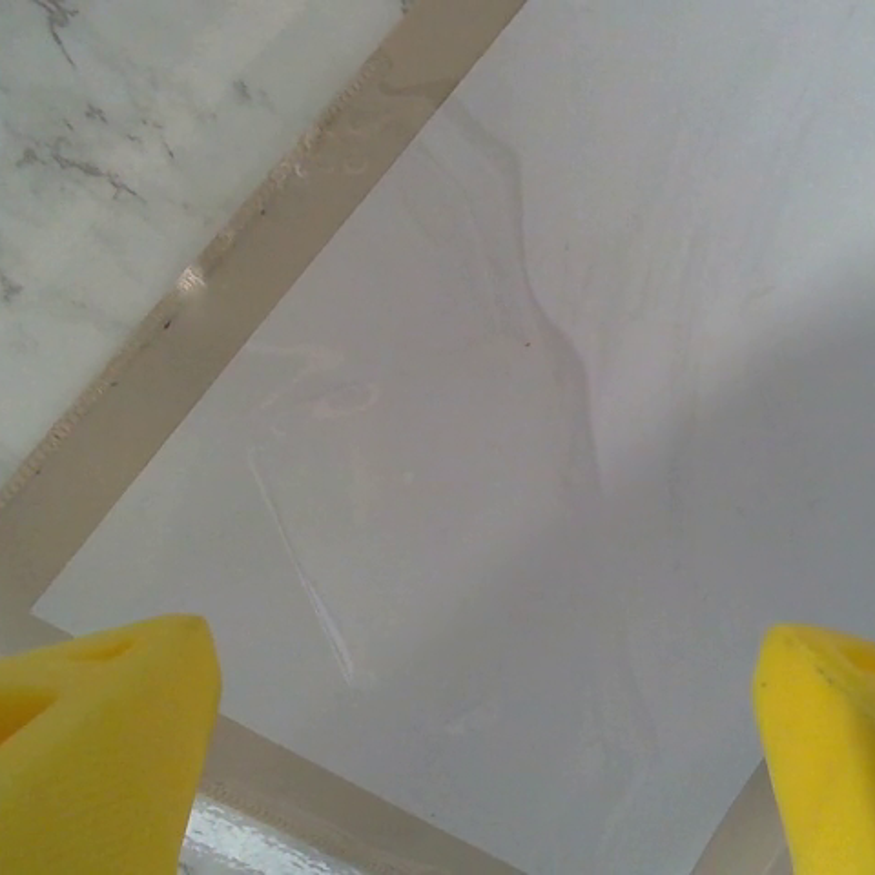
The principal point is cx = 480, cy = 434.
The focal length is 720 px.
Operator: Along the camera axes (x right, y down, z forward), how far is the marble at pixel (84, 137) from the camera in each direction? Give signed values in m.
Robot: (-0.081, -0.061, 0.144)
